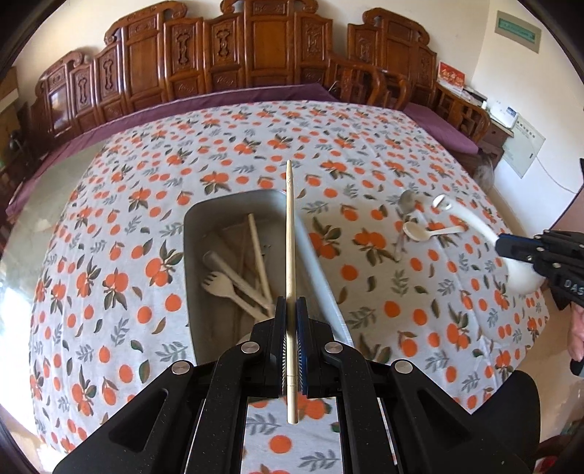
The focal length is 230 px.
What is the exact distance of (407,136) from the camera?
0.505 m

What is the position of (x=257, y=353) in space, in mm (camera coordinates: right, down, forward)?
(-13, 39, 77)

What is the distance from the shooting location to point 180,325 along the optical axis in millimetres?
209

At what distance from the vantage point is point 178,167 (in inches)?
14.06

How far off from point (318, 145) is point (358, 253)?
10.11 inches

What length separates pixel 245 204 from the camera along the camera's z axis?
0.261 meters

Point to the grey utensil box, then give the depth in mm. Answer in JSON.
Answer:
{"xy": [193, 255], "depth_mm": 226}

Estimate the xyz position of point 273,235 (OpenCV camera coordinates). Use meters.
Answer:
(-0.023, -0.016, 0.280)

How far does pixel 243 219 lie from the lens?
0.280 m

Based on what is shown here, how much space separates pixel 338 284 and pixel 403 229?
124mm

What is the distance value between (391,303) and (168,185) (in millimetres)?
376

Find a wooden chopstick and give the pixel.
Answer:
(289, 233)

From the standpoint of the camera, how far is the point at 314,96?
0.886 metres

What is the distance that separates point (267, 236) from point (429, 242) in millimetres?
239

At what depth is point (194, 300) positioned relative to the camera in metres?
0.189

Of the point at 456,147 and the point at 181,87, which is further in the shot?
the point at 181,87

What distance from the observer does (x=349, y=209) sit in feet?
1.041

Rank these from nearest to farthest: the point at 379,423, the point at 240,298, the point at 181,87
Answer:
the point at 379,423 < the point at 240,298 < the point at 181,87

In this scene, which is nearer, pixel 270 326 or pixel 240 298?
pixel 270 326

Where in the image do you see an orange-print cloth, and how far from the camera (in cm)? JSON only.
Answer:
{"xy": [109, 225], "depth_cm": 27.5}
